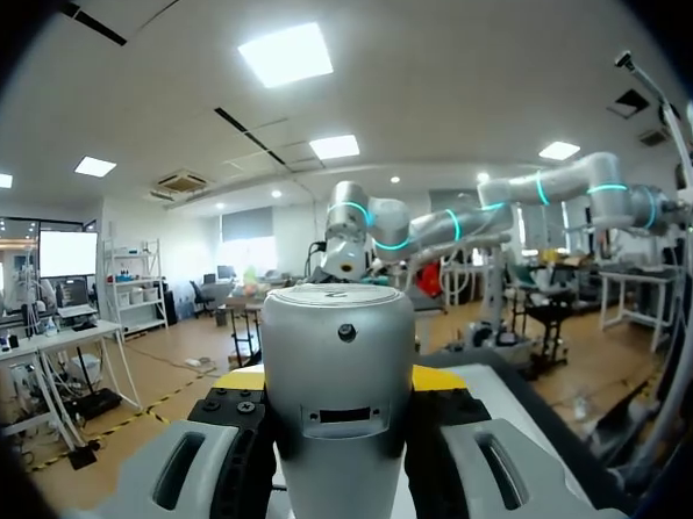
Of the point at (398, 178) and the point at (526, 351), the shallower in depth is the point at (526, 351).
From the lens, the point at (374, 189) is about 4.79 meters away.
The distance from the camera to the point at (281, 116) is 2.24 meters.
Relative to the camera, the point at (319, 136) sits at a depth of 2.81 meters.
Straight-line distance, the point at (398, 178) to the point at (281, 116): 2.60 meters.
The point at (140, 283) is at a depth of 3.45 meters.
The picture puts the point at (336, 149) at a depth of 3.17 meters.
